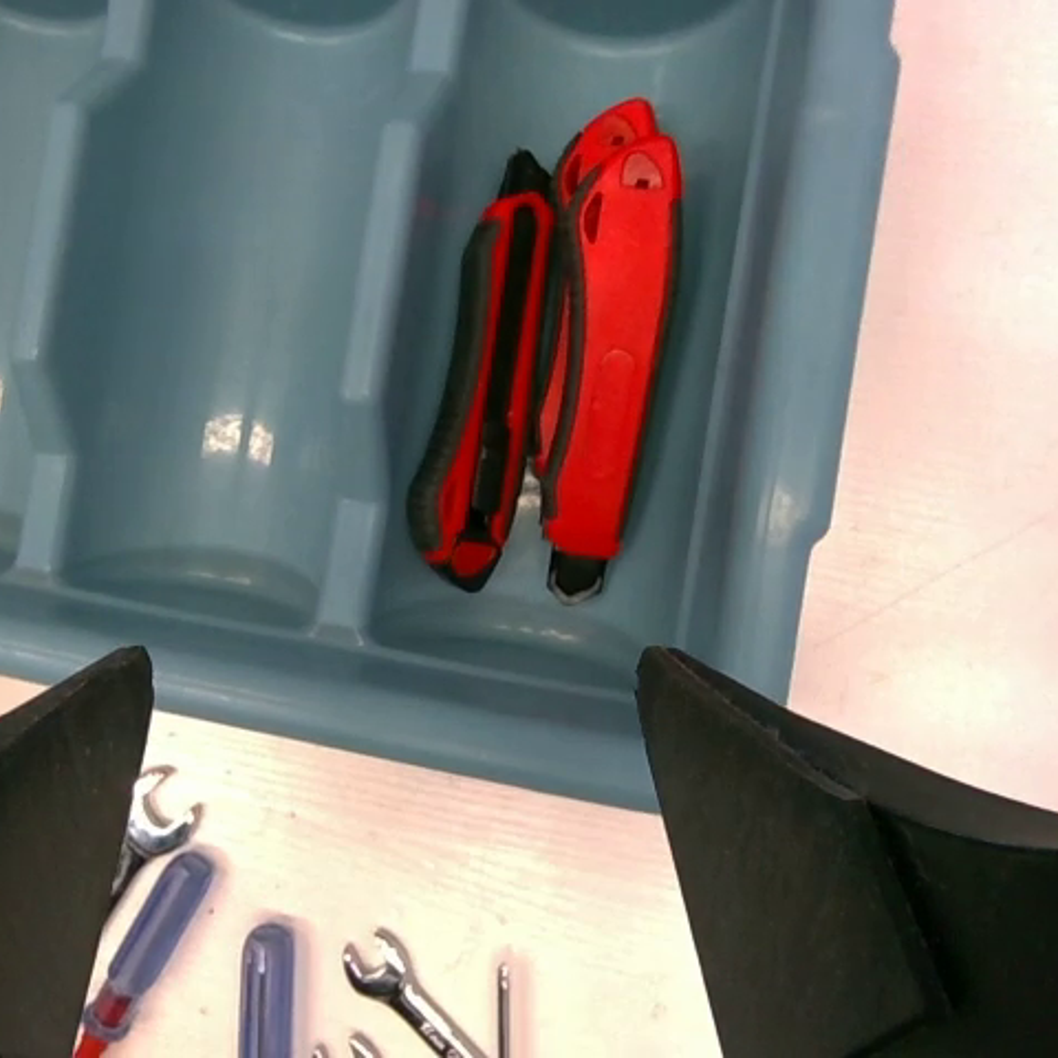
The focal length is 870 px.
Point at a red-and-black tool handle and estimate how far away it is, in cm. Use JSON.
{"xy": [466, 486], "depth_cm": 30.5}
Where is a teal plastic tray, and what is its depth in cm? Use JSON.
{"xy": [69, 287], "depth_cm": 30.7}
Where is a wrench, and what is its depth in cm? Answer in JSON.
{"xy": [393, 981], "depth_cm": 33.9}
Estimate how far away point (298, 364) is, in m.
0.345
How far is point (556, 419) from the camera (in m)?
0.305
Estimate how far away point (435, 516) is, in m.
0.302
